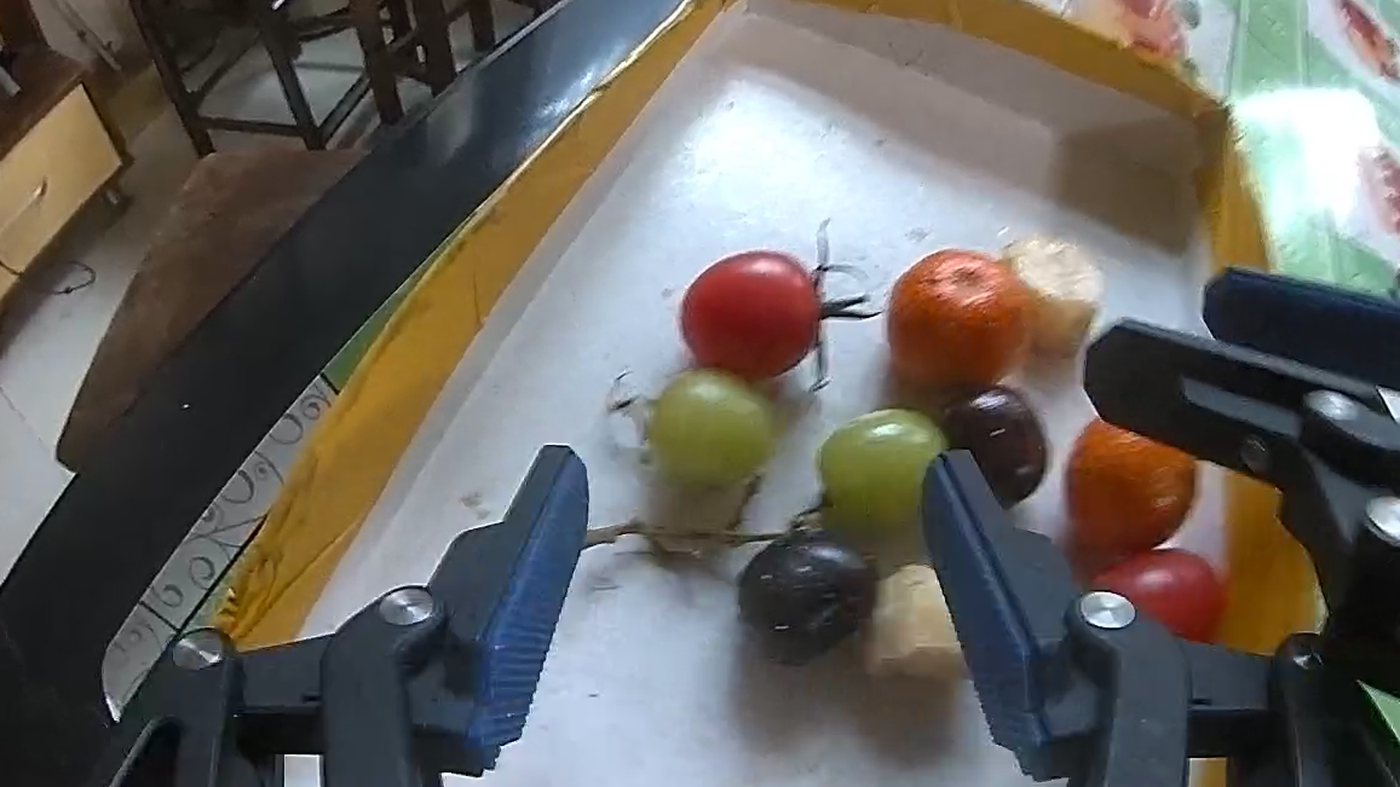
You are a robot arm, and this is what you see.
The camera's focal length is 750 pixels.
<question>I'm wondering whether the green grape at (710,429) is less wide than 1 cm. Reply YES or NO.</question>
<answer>NO</answer>
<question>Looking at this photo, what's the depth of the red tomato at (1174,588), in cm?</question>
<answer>That's 12.9 cm.</answer>
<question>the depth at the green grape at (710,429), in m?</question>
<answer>The depth is 0.151 m.</answer>
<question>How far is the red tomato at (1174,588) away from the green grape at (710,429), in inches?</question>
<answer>About 4.1 in, straight-line.</answer>
